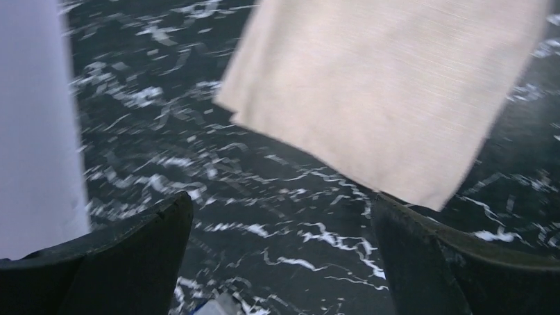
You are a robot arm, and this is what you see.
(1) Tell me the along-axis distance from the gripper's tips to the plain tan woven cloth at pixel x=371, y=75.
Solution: 18.1 cm
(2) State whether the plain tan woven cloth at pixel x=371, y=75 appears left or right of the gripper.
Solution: right
